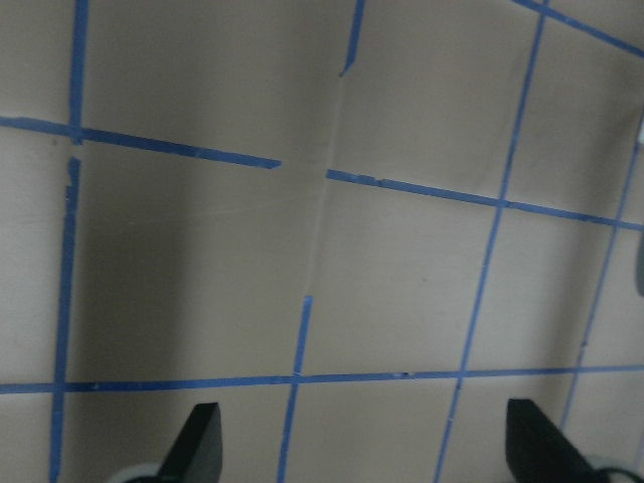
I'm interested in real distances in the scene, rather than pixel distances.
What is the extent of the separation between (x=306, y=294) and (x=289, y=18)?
28.3 centimetres

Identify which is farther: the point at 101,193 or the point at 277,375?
the point at 277,375

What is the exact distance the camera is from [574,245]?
2.222ft

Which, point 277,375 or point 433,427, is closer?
point 277,375

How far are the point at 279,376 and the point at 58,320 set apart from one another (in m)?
0.23

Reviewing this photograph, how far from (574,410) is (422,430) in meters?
0.31

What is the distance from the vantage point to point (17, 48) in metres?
0.37

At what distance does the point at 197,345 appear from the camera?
1.594 ft

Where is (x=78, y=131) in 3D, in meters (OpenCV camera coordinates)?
(-0.210, -0.096, 0.399)

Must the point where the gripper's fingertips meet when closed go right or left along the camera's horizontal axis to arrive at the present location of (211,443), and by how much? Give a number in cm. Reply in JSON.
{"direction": "left", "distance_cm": 4.5}

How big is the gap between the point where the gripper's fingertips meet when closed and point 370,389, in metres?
0.45

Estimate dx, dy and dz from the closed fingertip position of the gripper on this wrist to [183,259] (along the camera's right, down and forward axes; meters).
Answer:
(-0.151, -0.042, 0.299)

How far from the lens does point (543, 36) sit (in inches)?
22.45

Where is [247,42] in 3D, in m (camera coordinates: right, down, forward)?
(-0.073, -0.188, 0.436)

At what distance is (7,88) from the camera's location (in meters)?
0.37

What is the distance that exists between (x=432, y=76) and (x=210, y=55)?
244mm

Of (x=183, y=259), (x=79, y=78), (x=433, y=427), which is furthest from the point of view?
(x=433, y=427)

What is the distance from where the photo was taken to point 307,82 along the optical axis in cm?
46.7

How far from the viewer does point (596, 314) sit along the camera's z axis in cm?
73.4

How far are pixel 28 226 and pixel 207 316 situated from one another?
0.18 m

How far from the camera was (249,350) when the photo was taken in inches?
20.10

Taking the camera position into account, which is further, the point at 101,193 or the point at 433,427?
the point at 433,427

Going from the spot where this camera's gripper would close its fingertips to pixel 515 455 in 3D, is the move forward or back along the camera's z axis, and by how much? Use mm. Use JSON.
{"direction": "back", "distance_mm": 23}

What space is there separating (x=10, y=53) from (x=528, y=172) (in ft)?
1.88

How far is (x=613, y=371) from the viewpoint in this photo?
2.586ft

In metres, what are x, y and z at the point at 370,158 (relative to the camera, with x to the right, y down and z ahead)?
(0.051, -0.094, 0.515)

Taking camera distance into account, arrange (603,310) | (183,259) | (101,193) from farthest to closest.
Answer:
1. (603,310)
2. (183,259)
3. (101,193)
